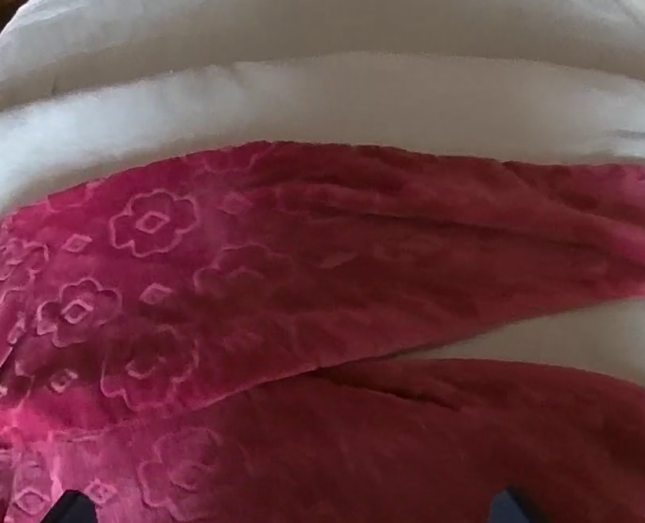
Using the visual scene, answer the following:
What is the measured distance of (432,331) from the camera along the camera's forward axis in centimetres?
38.7

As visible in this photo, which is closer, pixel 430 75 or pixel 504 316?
pixel 504 316

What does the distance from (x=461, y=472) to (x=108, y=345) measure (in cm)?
31.0

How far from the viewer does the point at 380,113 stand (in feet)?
1.732

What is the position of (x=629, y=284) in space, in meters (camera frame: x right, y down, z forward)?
(0.304, 0.009, 0.416)

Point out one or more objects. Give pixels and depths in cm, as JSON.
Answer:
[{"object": "white bedding", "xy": [299, 91], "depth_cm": 54.4}]

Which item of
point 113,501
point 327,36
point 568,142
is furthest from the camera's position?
point 327,36

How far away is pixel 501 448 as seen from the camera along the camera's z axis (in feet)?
1.127

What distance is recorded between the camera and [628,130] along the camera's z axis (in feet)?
1.752

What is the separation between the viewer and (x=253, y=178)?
0.455 meters

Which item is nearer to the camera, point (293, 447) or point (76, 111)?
point (293, 447)

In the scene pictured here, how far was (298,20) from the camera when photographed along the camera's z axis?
3.132 feet

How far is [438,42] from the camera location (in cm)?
90.8

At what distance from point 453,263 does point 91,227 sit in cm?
34.6

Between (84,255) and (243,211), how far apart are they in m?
0.164

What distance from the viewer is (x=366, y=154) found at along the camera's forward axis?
466 mm

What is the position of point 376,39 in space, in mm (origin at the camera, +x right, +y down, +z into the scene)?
(111, -451, 907)

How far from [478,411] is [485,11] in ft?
3.317
